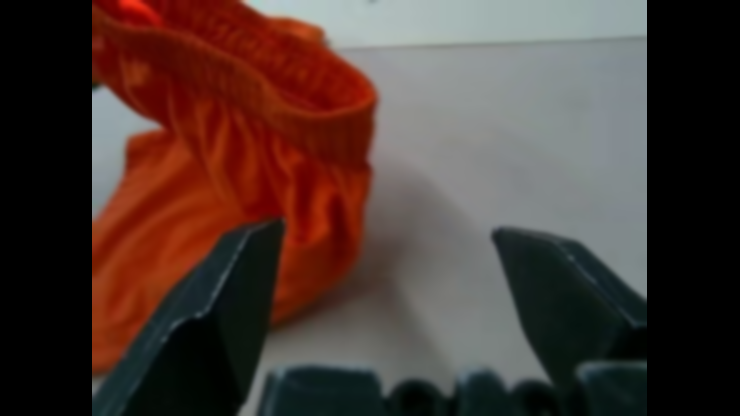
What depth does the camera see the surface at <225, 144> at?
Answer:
Close to 182 mm.
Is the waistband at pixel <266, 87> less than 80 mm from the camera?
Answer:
No
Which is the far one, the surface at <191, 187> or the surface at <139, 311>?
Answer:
I'd go with the surface at <191, 187>.
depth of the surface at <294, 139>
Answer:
The camera is 137 mm from the surface at <294, 139>.
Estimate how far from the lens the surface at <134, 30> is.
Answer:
The surface at <134, 30> sits about 158 mm away.
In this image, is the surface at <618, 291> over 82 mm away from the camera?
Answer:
No
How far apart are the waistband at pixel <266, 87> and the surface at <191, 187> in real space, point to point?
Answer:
Close to 144 mm.
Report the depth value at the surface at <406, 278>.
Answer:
I'd estimate 164 mm.
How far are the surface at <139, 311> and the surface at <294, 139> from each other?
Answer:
Best guess: 139 mm.
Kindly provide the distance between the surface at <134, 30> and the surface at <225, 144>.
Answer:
My estimate is 64 mm.
